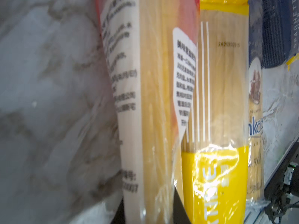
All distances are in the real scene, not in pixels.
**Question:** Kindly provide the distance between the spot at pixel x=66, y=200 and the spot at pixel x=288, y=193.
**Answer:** The distance is about 43.0 cm.

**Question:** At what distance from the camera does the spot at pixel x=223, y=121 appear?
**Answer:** Depth: 13.3 cm.

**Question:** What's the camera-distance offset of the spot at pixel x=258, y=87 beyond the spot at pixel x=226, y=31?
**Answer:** 3.7 cm, approximately.

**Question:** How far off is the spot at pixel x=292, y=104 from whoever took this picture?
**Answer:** Maybe 29.6 cm.

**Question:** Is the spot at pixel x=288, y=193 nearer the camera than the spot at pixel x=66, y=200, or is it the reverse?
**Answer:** It looks like the spot at pixel x=66, y=200 is nearer.

